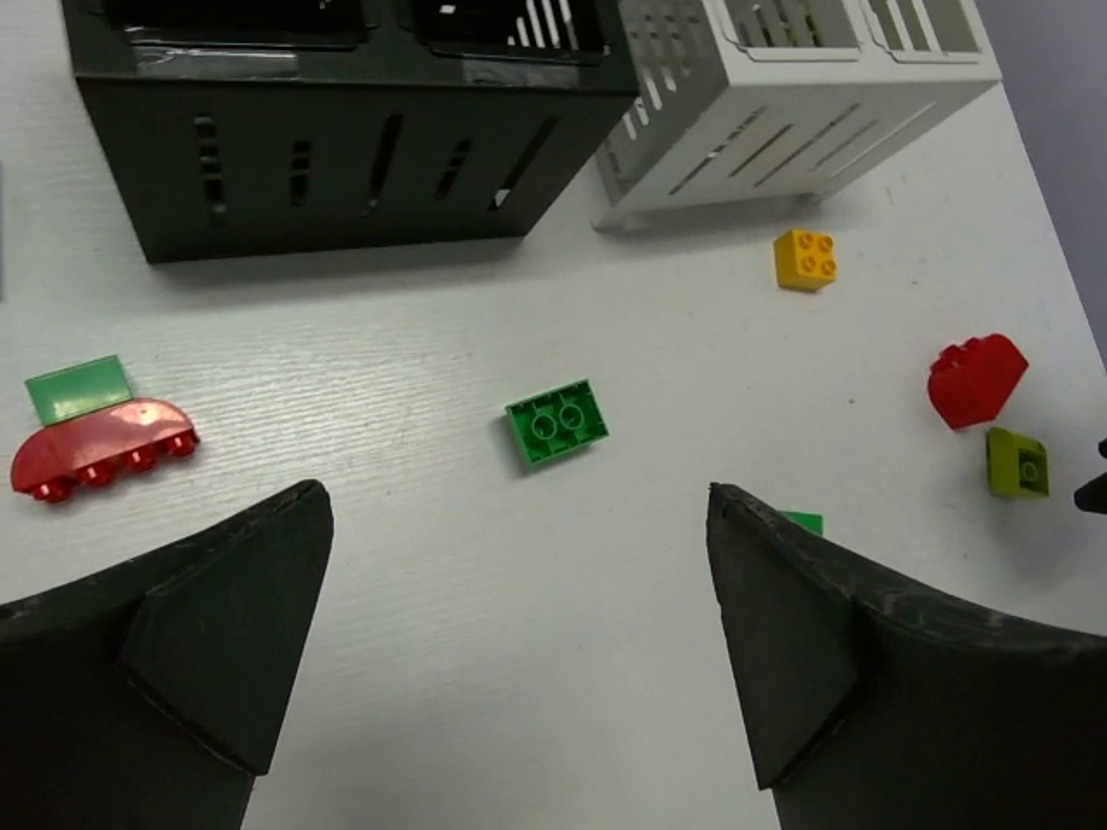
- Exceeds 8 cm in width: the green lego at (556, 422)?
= No
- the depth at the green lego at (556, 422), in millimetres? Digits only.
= 343
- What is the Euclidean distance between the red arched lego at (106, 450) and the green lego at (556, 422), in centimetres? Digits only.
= 19.4
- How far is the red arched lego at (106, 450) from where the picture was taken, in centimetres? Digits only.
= 25.7
